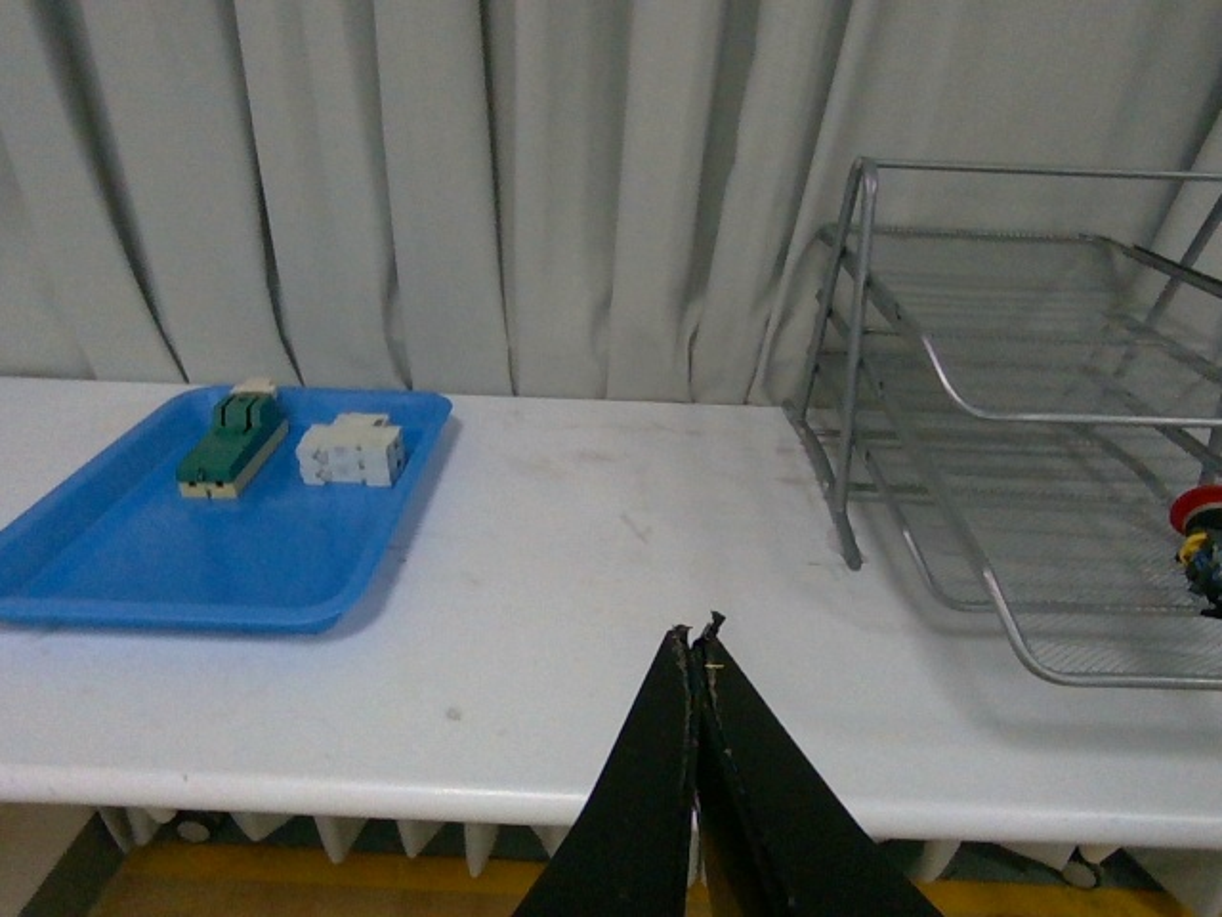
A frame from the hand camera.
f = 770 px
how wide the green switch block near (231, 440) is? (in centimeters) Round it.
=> 5
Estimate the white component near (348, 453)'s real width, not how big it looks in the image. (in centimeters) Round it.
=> 8
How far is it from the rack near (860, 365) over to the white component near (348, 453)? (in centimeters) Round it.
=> 41
